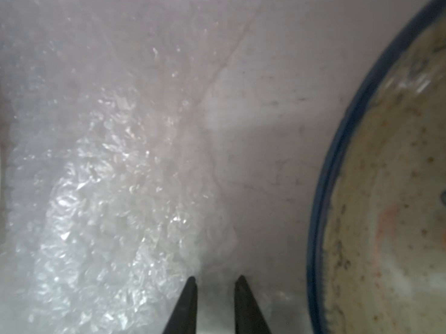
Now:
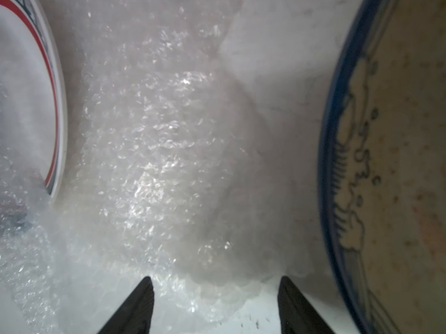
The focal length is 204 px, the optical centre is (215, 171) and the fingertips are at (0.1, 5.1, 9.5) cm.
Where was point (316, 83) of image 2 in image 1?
[285, 165]
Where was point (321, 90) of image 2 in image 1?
[290, 172]
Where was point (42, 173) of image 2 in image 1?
out of view
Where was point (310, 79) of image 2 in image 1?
[279, 162]
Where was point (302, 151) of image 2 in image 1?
[275, 229]
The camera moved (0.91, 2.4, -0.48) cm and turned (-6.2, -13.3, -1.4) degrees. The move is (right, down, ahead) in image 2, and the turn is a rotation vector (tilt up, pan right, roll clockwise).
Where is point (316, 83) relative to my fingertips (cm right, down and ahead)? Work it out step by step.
Same point in image 1: (285, 165)
Lens distortion: small
With the camera's turn undone = (285, 165) rotated by (6.2, 13.3, 1.4) degrees = (345, 143)
Disparity in y = 143 - 83 = 60 px
Pixels from centre = 143 - 171 = -28 px
Depth = (focal length * move down - pixels from centre * move ahead) / disparity = (204 * 2.4 - (-28) * (-0.48)) / 60 = (489.6 - 13.44) / 60 = 476.16 / 60 = 7.9 cm
Right of the camera ~ 4.0 cm
Down from the camera ~ -3.2 cm
From the fingertips = (right, down, depth) - fingertips = (4.0, -3.2, 7.9) - (0.1, 5.1, 9.5) = (3.9, -8.3, -1.6) cm
Between the fingers? no
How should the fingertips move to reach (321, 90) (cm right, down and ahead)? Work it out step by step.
Same point in image 1: (290, 172)
Lens distortion: small, but non-square pixels can throw off triangulation
Depth by eye ~ 8.5 cm
Right of the camera ~ 4.4 cm
Down from the camera ~ -3.1 cm
From the fingertips = (right, down, depth) - fingertips = (4.4, -3.1, 8.5) - (0.1, 5.1, 9.5) = (4.3, -8.2, -1.0) cm
Between the fingers? no
